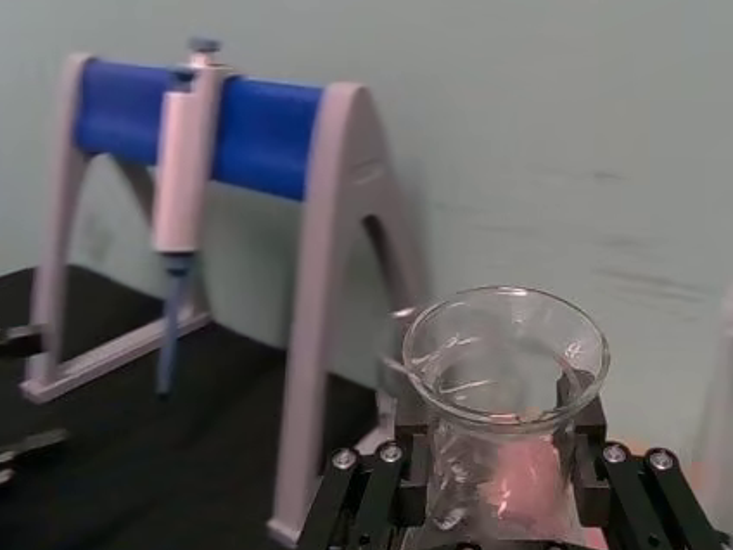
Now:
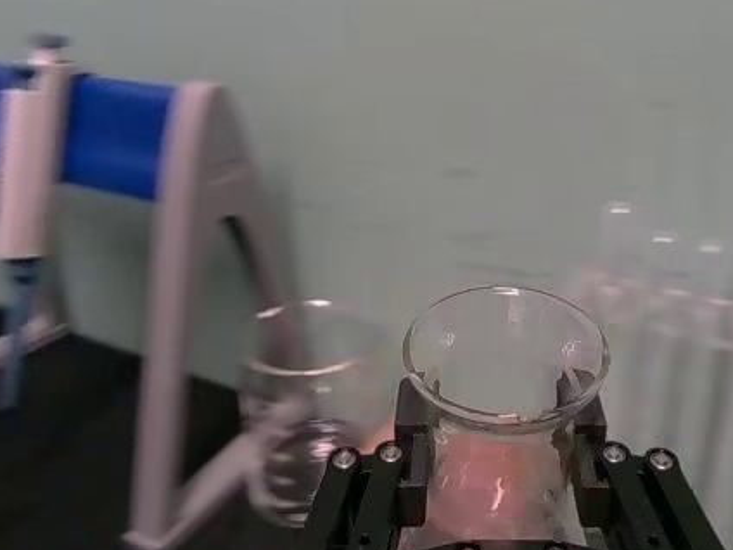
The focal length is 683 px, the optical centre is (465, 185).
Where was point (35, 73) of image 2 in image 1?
[193, 76]
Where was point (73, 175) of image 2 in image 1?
[222, 174]
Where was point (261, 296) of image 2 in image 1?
[396, 296]
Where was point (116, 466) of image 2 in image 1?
[257, 454]
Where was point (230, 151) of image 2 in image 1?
[372, 151]
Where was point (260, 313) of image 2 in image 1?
[394, 313]
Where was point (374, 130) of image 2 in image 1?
[512, 131]
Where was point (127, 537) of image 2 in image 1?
[270, 523]
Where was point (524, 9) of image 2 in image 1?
[678, 3]
